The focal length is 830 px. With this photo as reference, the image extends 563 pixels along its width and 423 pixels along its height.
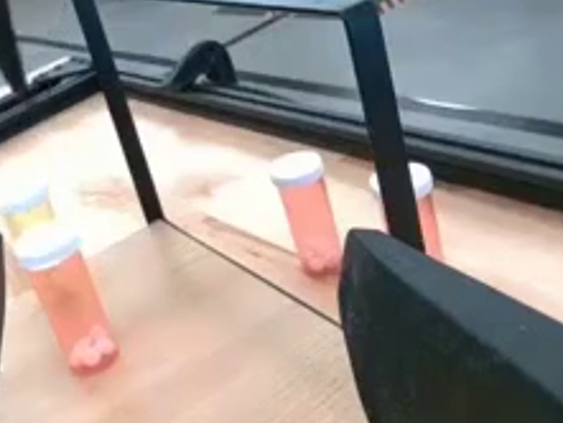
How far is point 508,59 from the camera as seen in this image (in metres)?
2.545

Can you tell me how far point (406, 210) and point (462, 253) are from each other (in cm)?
16.4

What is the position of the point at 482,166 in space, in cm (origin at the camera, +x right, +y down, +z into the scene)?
(11.4, -2.8, 52.0)

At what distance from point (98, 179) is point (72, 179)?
0.090 feet

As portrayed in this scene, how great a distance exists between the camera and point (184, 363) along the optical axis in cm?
36.4

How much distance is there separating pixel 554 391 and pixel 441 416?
1.7 centimetres

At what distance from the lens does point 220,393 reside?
1.122ft

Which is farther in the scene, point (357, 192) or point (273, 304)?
point (357, 192)

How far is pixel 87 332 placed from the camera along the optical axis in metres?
0.364

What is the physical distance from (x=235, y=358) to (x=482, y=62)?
2355 millimetres

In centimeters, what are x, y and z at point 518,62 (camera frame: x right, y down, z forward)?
(65.9, -43.2, 251.3)

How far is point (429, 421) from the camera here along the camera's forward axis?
9.0 centimetres

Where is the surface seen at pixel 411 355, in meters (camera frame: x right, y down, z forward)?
(0.013, 0.015, 0.093)

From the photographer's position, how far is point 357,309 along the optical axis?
0.105 metres

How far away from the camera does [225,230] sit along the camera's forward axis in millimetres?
543

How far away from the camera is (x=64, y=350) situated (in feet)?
1.205

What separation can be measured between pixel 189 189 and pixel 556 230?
24.6 cm

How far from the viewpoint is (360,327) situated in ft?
0.342

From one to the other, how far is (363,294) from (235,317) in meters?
0.285
